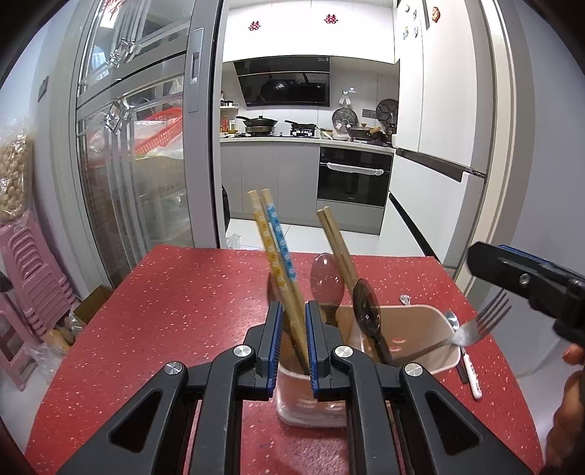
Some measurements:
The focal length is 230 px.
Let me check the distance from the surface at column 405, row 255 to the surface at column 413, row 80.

85.5cm.

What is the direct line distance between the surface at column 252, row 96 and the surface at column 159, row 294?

234.2cm.

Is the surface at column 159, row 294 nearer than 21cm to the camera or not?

No.

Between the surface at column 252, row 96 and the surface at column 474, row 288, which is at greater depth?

The surface at column 252, row 96.

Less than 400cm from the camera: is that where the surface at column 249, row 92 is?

Yes.

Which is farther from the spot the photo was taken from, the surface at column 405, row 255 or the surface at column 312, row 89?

The surface at column 312, row 89.

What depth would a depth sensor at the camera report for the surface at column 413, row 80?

73.9cm.

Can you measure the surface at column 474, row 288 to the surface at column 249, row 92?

251.2cm.

